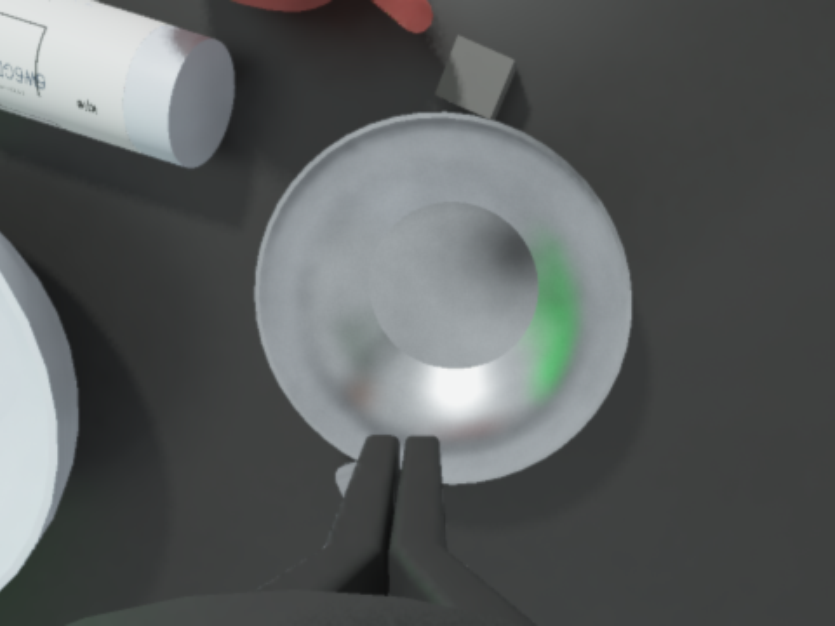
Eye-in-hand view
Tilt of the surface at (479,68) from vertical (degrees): 90
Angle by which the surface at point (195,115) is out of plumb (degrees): 0
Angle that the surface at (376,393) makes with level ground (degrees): 43
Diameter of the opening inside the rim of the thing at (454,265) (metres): 0.121
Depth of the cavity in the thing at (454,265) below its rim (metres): 0.037
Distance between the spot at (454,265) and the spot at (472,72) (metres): 0.069
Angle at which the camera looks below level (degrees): 73
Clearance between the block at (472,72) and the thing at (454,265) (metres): 0.006
